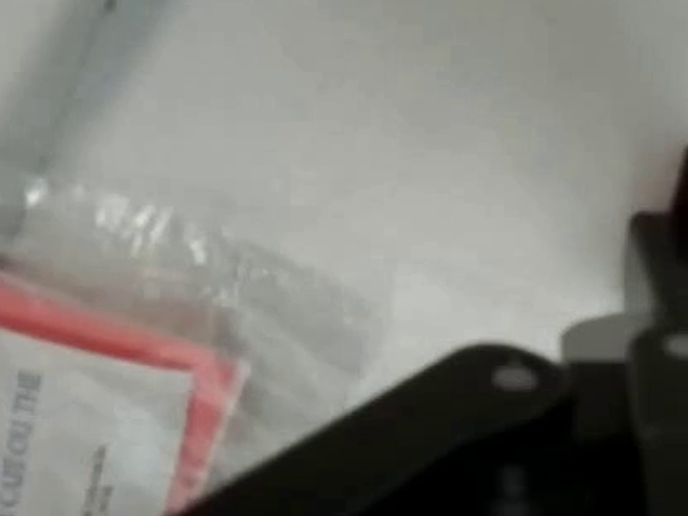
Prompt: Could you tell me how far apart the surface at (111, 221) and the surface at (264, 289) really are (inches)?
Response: 0.9in

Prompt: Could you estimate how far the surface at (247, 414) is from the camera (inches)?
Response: 7.1in

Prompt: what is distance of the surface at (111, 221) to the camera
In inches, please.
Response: 6.7in

